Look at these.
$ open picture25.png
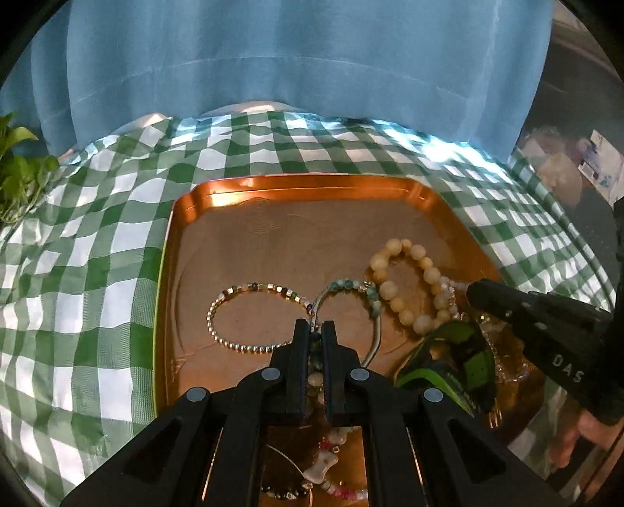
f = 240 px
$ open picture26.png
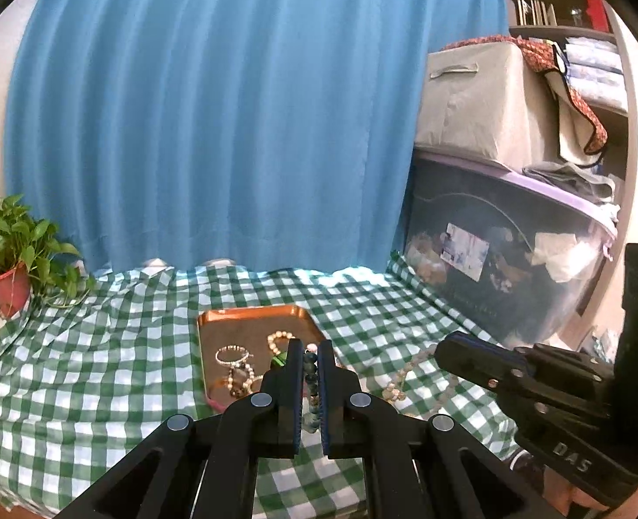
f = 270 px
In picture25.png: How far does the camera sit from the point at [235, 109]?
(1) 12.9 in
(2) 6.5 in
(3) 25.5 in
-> 1
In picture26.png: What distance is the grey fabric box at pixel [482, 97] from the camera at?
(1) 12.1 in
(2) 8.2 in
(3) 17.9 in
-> 3
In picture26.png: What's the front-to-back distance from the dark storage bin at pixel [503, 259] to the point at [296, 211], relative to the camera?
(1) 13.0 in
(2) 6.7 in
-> 2
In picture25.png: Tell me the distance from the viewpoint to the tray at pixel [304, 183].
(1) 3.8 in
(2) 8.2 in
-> 2
